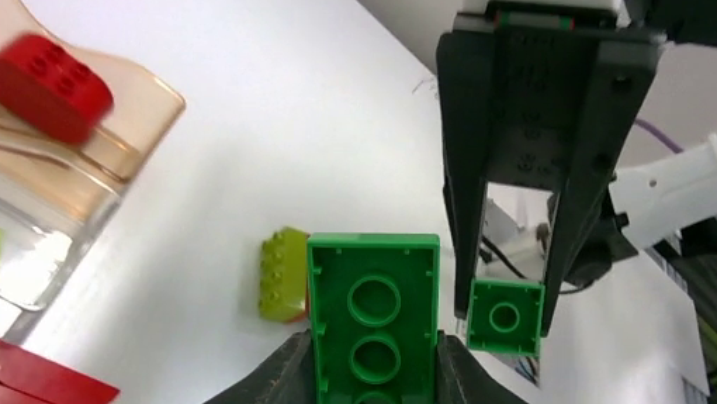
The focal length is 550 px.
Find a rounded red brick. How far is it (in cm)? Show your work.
Position in the image: (41, 85)
Edges: (22, 119), (71, 55)
Span in the image = √((71 − 22)² + (119 − 55)²) = 81 px
Actual span ≈ 4.8 cm
Depth = focal length × actual span / span in the image = 550 × 4.8 / 81 = 32.6 cm
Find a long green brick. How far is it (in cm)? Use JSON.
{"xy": [371, 292], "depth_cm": 13.2}
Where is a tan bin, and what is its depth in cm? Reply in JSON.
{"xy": [141, 124], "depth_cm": 36.1}
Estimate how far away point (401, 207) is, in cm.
56.1
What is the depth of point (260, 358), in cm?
38.9
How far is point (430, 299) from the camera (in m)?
0.13
